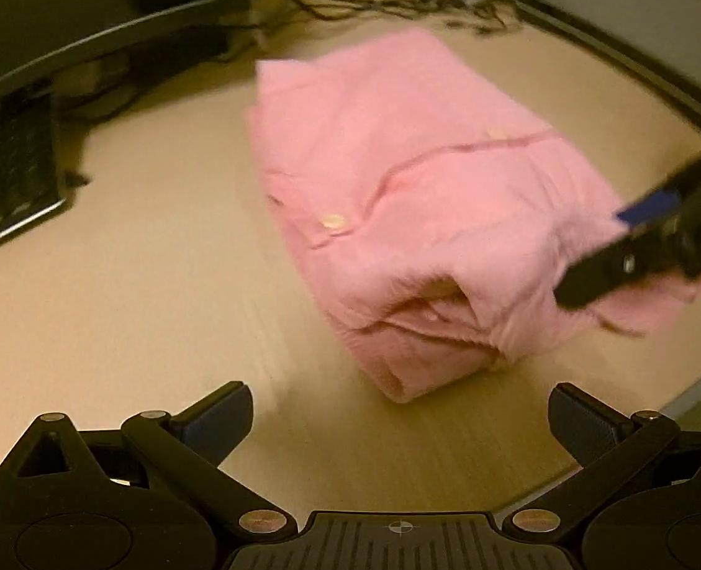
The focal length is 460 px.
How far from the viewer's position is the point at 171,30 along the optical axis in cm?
28.2

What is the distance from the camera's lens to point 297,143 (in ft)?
0.865

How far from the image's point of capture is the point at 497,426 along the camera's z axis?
166 millimetres

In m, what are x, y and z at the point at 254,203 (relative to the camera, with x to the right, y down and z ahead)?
(-0.057, -0.047, 0.266)

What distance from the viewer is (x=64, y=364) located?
7.68 inches

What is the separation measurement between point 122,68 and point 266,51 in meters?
0.162

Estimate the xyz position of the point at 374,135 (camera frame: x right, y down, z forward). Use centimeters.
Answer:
(1.3, -8.6, 25.5)

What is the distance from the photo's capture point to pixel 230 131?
33.5 centimetres

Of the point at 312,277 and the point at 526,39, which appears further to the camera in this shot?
the point at 526,39

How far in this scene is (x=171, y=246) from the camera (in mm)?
247

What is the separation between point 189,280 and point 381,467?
13.2 centimetres

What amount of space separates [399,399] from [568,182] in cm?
15.7

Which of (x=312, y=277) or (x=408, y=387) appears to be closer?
(x=408, y=387)

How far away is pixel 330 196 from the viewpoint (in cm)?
23.8

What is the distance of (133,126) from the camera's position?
1.199ft

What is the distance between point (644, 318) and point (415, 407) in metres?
0.119

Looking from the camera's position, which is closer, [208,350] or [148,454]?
[148,454]

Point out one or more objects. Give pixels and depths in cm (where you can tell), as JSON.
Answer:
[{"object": "light wooden desk", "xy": [118, 312], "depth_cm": 21.6}, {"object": "folded pink buttoned shirt", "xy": [410, 211]}]
